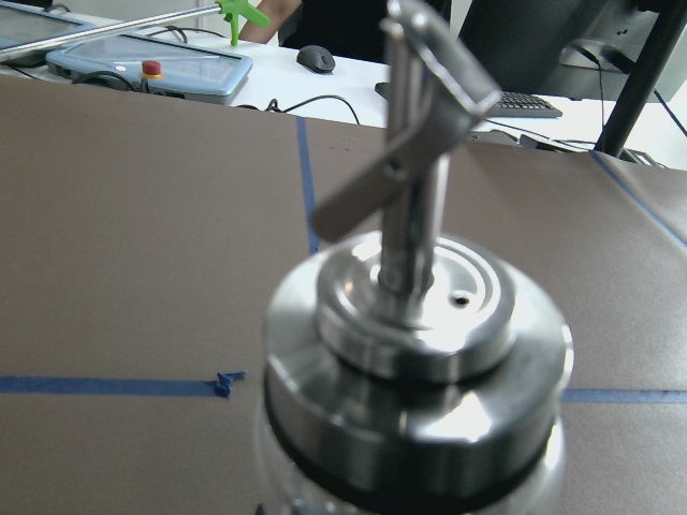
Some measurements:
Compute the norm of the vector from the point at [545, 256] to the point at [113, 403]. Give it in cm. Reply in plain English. That's roughly 36 centimeters.
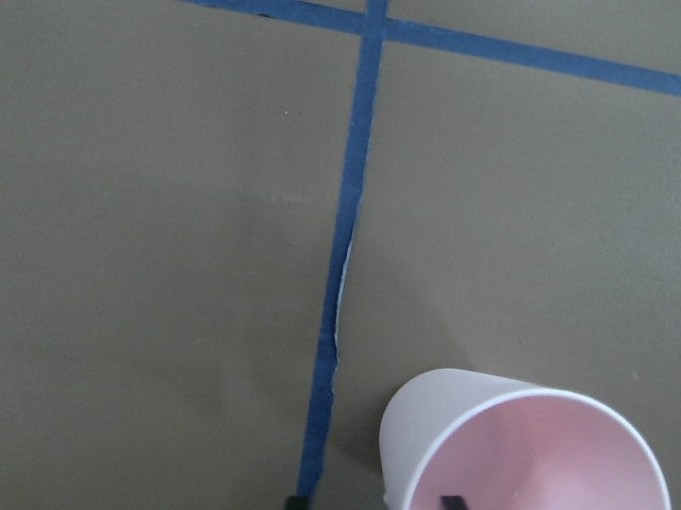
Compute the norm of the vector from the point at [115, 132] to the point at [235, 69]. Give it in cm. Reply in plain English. That's roughly 6 centimeters.
